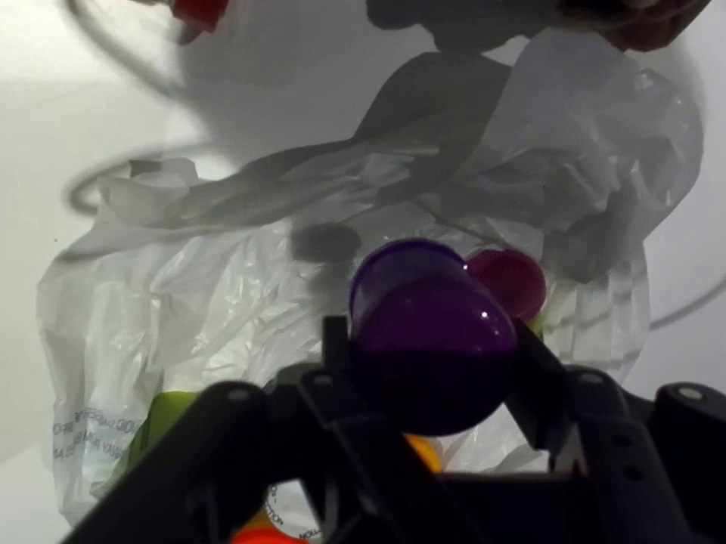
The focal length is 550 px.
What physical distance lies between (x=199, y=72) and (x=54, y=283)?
0.327ft

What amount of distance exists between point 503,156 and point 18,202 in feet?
0.638

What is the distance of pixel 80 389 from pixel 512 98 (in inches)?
8.20

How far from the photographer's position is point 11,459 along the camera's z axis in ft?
0.927

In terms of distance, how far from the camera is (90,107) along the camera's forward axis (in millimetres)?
214

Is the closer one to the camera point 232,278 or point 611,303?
point 232,278

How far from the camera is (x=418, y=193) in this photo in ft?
0.684

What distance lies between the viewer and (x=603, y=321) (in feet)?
0.945

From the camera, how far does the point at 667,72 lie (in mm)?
263

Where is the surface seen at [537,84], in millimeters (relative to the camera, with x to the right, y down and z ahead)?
(58, -63, 190)

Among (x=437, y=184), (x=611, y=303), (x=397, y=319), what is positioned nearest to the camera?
(x=397, y=319)

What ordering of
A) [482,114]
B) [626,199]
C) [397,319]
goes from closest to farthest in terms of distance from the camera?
1. [397,319]
2. [626,199]
3. [482,114]

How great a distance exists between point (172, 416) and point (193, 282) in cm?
7.6

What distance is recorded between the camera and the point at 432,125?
0.781 ft

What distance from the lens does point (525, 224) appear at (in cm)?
25.4

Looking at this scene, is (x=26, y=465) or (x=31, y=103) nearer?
(x=31, y=103)

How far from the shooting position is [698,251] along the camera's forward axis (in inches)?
12.32

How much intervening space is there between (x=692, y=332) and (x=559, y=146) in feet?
0.657

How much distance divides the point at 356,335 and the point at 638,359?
260 mm

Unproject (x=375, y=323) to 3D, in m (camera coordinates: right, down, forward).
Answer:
(0.003, 0.013, 0.142)

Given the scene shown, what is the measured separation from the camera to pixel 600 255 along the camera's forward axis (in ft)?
0.788

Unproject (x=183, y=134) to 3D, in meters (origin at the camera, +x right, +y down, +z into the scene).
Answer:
(-0.075, -0.058, 0.227)

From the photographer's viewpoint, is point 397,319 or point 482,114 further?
point 482,114
